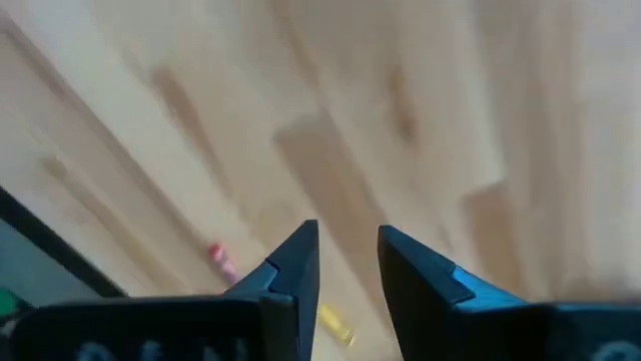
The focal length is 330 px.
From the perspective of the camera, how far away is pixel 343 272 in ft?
0.902

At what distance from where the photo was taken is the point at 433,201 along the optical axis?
9.44 inches

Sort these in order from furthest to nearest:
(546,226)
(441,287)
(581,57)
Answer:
(546,226) > (581,57) > (441,287)

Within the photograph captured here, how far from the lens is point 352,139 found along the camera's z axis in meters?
0.212

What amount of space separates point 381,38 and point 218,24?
0.290 ft

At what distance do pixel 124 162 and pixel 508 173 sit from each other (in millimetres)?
263

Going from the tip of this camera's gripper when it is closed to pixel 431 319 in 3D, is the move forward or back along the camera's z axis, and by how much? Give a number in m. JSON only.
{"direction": "back", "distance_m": 0.042}

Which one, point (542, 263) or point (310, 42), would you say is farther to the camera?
point (542, 263)

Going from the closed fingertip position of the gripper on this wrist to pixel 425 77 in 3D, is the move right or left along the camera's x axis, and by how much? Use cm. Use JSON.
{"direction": "right", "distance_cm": 4.9}

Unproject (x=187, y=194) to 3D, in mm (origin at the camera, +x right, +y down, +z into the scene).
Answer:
(-97, 10, 228)

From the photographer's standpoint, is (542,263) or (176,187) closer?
(176,187)

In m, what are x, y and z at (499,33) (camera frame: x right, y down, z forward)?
(0.098, -0.082, 0.181)

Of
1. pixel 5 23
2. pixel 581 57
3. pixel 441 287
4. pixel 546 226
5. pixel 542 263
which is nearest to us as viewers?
pixel 441 287

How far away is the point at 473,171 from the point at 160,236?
0.771 feet

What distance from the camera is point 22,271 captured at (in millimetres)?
258

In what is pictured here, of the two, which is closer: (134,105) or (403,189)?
(134,105)

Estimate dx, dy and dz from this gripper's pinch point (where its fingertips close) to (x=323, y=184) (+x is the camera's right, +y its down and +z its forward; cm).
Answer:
(-1.2, -1.6, 11.9)

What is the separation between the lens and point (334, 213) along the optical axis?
24.2 cm

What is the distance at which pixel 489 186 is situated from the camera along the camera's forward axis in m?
0.235

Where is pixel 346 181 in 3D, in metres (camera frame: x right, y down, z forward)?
(0.014, 0.000, 0.228)

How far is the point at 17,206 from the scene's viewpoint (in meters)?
0.227

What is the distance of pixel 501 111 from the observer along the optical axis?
20.5 centimetres

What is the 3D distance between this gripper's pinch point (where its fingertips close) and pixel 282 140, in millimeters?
116

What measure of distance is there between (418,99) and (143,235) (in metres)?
0.220

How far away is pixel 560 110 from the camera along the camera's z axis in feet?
0.678

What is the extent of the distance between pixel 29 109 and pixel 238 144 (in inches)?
4.88

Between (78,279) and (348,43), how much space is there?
0.281 metres
